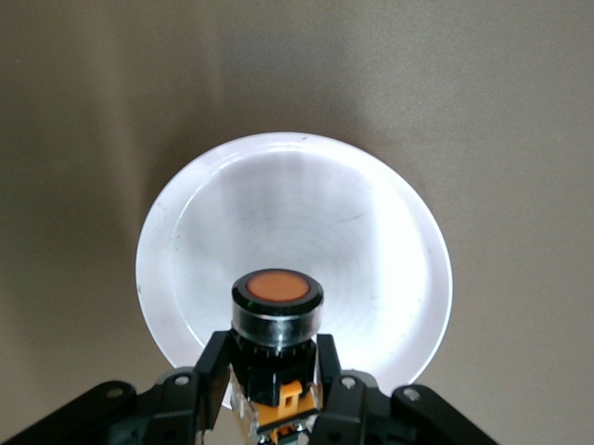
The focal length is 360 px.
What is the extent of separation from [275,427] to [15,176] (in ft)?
0.731

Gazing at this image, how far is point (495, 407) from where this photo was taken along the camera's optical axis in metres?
0.235

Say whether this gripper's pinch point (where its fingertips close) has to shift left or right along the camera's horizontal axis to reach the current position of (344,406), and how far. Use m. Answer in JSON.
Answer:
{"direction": "right", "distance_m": 0.024}

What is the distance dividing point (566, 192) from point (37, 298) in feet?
1.121

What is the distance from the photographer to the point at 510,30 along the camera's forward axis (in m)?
0.177

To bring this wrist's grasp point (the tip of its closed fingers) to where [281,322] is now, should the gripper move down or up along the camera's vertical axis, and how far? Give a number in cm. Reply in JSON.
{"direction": "up", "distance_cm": 2.3}

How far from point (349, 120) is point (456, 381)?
181 millimetres

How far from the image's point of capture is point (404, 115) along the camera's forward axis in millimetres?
193

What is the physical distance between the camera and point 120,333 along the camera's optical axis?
25.0 centimetres

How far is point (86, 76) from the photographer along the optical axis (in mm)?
206

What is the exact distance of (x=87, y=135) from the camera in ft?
0.706

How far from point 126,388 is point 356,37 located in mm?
186

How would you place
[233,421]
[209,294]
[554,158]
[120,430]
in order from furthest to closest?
[233,421], [209,294], [554,158], [120,430]

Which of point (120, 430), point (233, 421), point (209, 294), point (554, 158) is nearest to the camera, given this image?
point (120, 430)

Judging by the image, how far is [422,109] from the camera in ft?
0.629

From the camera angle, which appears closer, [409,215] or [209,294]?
[409,215]

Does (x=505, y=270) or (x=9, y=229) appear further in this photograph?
(x=9, y=229)

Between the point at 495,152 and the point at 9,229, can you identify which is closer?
the point at 495,152

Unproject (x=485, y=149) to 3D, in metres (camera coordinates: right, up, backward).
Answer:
(0.101, 0.040, -0.193)

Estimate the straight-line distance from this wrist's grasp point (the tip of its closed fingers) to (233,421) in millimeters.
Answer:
135

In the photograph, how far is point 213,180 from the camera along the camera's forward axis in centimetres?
20.8

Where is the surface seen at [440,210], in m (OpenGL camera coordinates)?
(0.081, 0.008, -0.205)

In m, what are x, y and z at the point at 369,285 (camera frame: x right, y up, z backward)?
(0.043, -0.037, -0.220)

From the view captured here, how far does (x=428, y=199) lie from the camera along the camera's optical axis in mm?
204

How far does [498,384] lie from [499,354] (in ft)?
0.073

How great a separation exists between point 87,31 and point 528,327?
31.1 cm

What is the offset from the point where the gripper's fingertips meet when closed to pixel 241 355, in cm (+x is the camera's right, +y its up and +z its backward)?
(-1.2, 0.8, 2.4)
